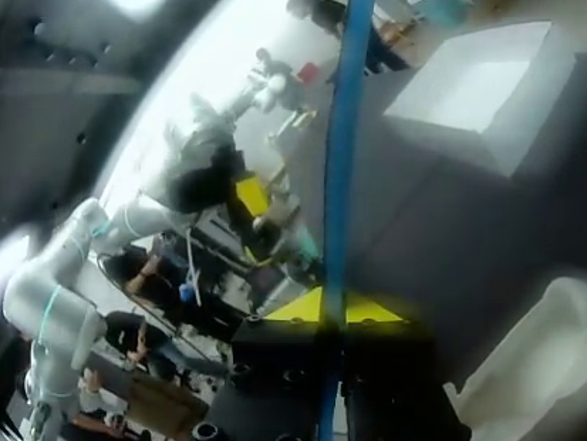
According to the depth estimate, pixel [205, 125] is 0.44 metres from the camera.
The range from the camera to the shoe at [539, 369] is 0.16 metres.
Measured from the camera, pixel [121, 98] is 3.77 metres away.
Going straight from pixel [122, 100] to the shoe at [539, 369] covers 4.97 metres.
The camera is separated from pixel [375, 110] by 1.04 metres.
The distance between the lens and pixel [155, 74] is 3.78 metres.
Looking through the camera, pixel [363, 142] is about 0.96 metres away.
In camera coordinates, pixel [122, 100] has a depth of 3.79 metres.
